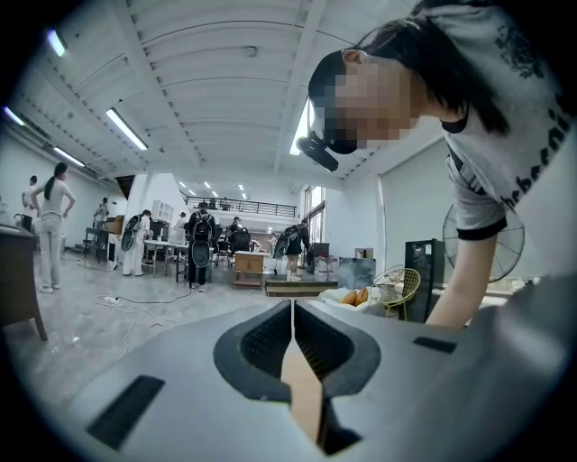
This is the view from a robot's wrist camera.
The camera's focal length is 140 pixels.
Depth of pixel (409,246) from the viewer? Looks like 4.4ft.
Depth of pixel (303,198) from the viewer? Looks like 20.7ft.
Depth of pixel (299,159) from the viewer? Looks like 9.4ft.
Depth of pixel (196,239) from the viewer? Looks like 7.4ft.
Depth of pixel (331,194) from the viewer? Looks like 14.2ft.
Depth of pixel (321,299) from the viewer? Looks like 5.7ft.
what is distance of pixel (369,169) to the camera Estimated at 8.4ft.
